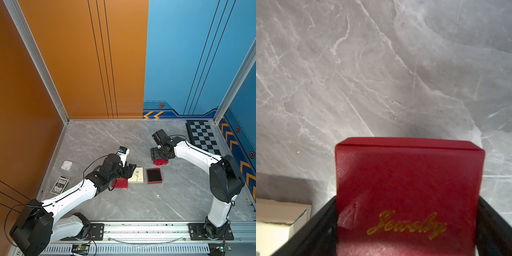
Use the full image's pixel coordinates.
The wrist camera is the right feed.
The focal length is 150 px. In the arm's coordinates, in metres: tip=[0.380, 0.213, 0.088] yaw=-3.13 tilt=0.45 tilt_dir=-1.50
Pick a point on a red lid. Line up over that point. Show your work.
Red lid: at (409, 172)
Where the gripper would land: (407, 203)
Error right in the picture ≈ 0.001 m
Error up in the picture ≈ 0.022 m
Picture right, in the arm's axes = (cos(yaw), sin(yaw)) = (cos(-3.13), sin(-3.13)) = (-1.000, -0.012)
Picture up, in the arm's axes = (-sin(yaw), cos(yaw)) = (0.012, -1.000)
Move = error right × picture right + error up × picture up = 0.001 × (-1.000, -0.012) + 0.022 × (0.012, -1.000) = (-0.001, -0.022) m
New position = tip + move = (0.380, 0.213) + (-0.001, -0.022) = (0.379, 0.191) m
Length of the move = √((-0.001)² + (-0.022)²) = 0.022 m
Lined up already (within 0.02 m)? 0.022 ≥ 0.02, so no
